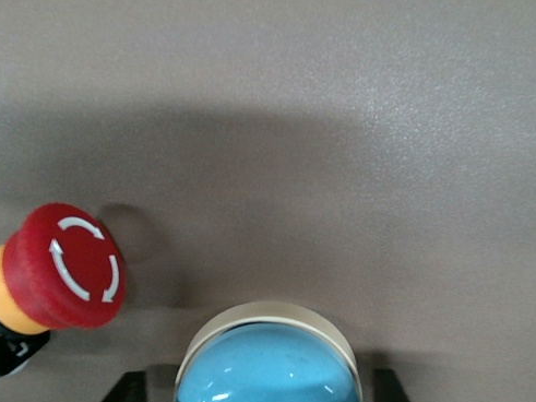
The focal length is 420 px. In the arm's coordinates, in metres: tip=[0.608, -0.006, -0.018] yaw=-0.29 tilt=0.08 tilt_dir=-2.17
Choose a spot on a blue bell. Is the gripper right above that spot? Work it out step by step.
Blue bell: pixel (270, 400)
Spot straight below the gripper: (259, 381)
Error right in the picture ≈ 0.007 m
Error up in the picture ≈ 0.020 m, ignoring height (the point only appears below the landing spot because of the viewpoint)
Picture right, in the arm's axes = (cos(yaw), sin(yaw)) = (cos(-0.29), sin(-0.29)) = (0.958, -0.286)
Picture up, in the arm's axes = (-sin(yaw), cos(yaw)) = (0.286, 0.958)
Move = error right × picture right + error up × picture up = 0.007 × (0.958, -0.286) + 0.020 × (0.286, 0.958) = (0.012, 0.017) m
Goal = tip + move = (0.608, -0.006) + (0.012, 0.017) = (0.620, 0.011) m
Distance to move = √(0.012² + 0.017²) = 0.021 m
Lined up (within 0.02 m)? 0.021 ≥ 0.02, so no
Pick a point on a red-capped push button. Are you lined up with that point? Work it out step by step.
Red-capped push button: pixel (61, 269)
Spot straight below the gripper: (259, 381)
Error right in the picture ≈ -0.049 m
Error up in the picture ≈ 0.057 m
Picture right, in the arm's axes = (cos(yaw), sin(yaw)) = (cos(-0.29), sin(-0.29)) = (0.958, -0.286)
Picture up, in the arm's axes = (-sin(yaw), cos(yaw)) = (0.286, 0.958)
Move = error right × picture right + error up × picture up = -0.049 × (0.958, -0.286) + 0.057 × (0.286, 0.958) = (-0.031, 0.069) m
Goal = tip + move = (0.608, -0.006) + (-0.031, 0.069) = (0.577, 0.063) m
Distance to move = √((-0.031)² + 0.069²) = 0.076 m
Lined up (within 0.02 m)? 0.076 ≥ 0.02, so no
